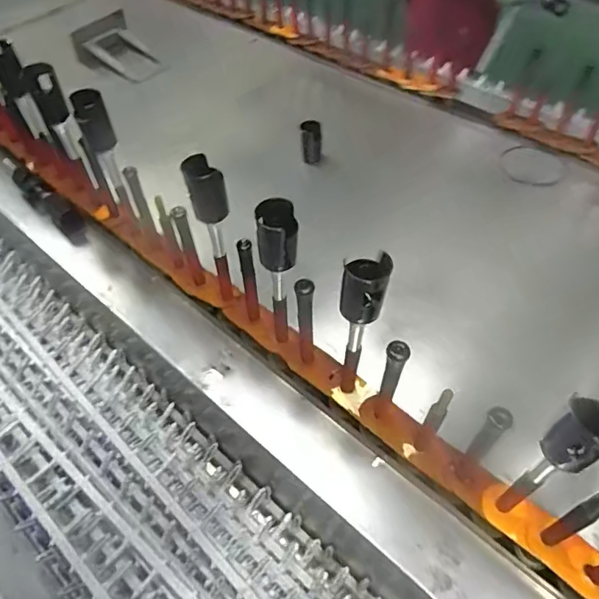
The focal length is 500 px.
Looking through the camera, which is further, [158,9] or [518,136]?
[158,9]

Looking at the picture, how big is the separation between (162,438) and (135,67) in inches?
34.01

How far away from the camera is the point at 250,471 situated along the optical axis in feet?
2.367

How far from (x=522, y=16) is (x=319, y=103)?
2.597 feet

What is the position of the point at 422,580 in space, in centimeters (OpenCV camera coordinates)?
(12.5, 28.4, 50.8)

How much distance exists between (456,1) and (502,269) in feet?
3.060

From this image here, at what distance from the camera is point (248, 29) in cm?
120.6

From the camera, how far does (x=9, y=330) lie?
2.708 ft

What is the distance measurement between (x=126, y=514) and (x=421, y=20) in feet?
5.195

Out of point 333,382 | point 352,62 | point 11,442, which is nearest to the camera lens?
point 333,382

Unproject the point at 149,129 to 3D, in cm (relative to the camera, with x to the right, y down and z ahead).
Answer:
(-33.2, -37.7, 111.4)

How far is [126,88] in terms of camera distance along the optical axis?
43.81 inches

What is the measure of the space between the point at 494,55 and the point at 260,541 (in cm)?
150.8

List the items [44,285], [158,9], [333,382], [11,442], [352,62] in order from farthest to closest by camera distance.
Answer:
[158,9], [352,62], [44,285], [11,442], [333,382]

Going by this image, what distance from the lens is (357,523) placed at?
55.5 centimetres

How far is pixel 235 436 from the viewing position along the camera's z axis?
75.4 cm

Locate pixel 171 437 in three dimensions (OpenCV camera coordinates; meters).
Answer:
(-0.182, 0.195, 0.712)

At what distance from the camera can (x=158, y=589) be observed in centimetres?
61.5

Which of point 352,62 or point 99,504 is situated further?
point 352,62

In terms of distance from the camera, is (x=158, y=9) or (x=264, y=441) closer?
(x=264, y=441)

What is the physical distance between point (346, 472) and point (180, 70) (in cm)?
93.0

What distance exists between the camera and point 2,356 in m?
0.824

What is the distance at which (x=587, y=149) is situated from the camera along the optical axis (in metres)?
0.872
